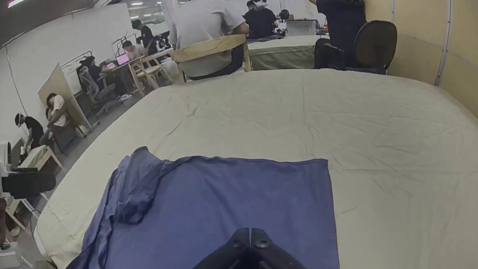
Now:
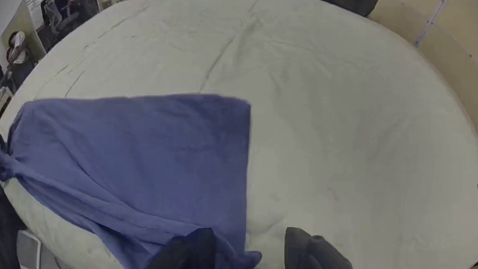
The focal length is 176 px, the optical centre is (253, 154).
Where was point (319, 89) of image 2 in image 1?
[390, 227]
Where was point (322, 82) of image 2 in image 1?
[391, 217]
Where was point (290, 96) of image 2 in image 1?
[371, 245]
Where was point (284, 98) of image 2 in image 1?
[367, 249]
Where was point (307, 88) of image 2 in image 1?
[382, 231]
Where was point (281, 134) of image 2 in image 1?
out of view
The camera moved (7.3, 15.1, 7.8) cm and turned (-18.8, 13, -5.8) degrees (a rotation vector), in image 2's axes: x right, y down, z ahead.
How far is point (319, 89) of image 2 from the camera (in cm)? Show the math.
Same point in image 1: (390, 227)
Lens distortion: too large to triangulate
Depth ≈ 22.6 cm
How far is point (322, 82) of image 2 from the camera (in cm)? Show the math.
Same point in image 1: (391, 217)
Lens distortion: too large to triangulate
Depth ≈ 23.5 cm
